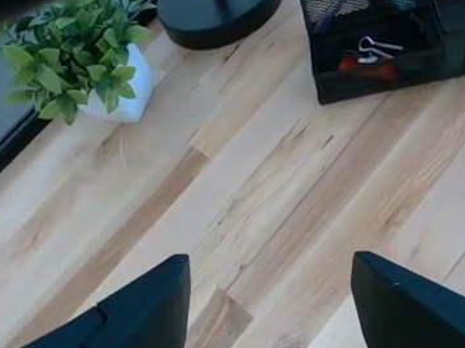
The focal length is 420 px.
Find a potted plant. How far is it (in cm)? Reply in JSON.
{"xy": [77, 59], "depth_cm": 36.0}
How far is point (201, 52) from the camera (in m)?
0.480
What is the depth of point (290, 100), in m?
0.405
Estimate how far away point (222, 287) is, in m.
0.339
